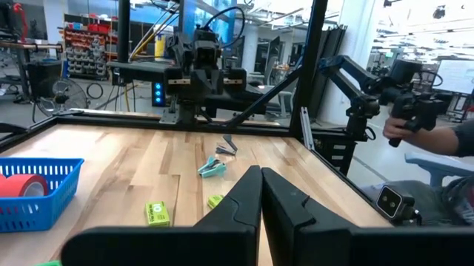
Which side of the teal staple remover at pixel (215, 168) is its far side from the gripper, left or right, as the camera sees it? left
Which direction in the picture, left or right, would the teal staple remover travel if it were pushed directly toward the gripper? right
